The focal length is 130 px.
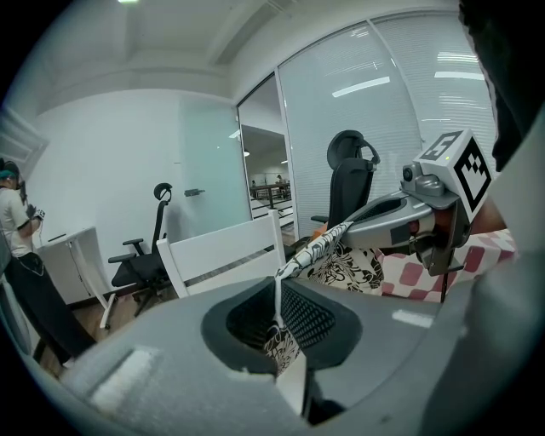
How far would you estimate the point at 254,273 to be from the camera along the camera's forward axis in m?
0.396

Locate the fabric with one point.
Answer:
(277, 328)

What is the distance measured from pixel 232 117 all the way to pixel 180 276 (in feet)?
7.241

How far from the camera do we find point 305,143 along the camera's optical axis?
1068 mm

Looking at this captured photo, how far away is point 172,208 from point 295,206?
144.5cm

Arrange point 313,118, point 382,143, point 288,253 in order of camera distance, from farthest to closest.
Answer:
1. point 313,118
2. point 382,143
3. point 288,253

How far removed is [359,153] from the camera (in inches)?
18.72

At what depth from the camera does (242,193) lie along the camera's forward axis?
1.918 metres

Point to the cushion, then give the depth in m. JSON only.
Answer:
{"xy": [346, 265], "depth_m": 0.149}

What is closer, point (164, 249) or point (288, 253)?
point (164, 249)

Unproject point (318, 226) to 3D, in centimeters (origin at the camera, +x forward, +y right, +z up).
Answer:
(117.8, 42.3, -11.7)

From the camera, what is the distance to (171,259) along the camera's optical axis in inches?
9.69

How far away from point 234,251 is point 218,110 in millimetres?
2129

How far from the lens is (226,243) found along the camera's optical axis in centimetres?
33.8

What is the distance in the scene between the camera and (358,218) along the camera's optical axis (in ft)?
0.470

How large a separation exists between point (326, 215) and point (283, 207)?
221.0 cm

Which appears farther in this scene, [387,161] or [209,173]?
[209,173]

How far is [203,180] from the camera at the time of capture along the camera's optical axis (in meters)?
1.518

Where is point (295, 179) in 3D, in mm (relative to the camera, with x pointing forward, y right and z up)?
(1233, 221, 352)
